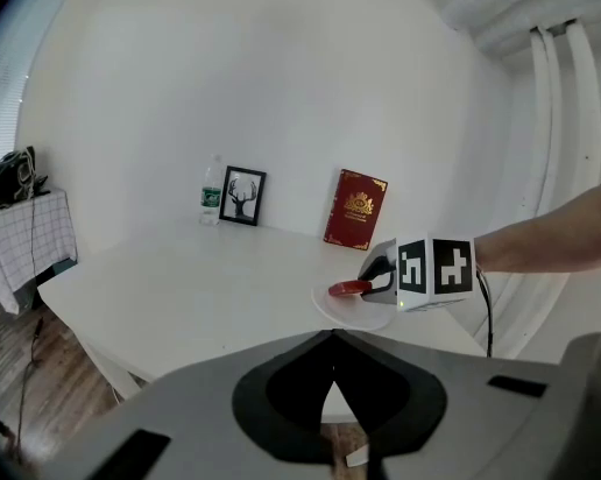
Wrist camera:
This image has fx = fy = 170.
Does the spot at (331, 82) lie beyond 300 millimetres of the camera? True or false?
true
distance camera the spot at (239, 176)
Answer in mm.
633 millimetres
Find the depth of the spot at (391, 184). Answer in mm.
602 millimetres
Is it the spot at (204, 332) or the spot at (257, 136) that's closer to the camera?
the spot at (204, 332)
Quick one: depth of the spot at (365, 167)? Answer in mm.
593 millimetres
